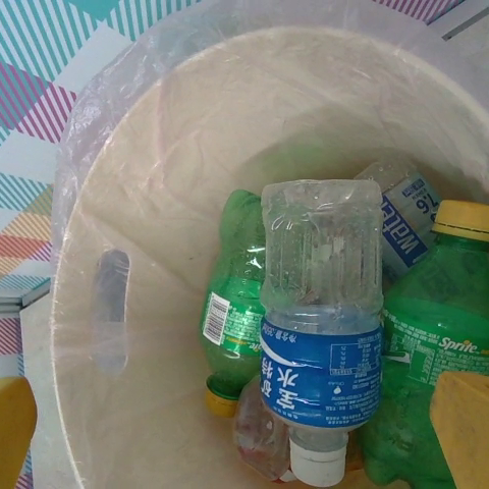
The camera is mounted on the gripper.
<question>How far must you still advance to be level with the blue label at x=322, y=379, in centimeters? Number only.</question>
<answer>7.4</answer>
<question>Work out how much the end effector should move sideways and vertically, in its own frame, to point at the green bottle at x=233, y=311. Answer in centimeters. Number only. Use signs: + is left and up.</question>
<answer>[-0.3, -7.7]</answer>
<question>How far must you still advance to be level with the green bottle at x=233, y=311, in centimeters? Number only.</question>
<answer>14.2</answer>
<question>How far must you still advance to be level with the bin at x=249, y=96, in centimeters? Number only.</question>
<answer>17.2</answer>
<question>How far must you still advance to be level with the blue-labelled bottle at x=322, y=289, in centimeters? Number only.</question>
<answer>9.7</answer>
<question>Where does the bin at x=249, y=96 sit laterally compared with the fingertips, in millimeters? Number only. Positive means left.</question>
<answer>-11</answer>
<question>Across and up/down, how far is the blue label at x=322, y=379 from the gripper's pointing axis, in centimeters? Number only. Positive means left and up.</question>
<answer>[-4.4, -6.7]</answer>
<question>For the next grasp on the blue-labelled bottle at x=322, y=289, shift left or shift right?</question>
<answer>right</answer>
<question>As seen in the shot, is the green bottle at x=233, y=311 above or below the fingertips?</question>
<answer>above</answer>
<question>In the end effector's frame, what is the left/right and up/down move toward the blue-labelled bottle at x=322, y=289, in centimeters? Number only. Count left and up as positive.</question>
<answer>[-4.5, -3.2]</answer>
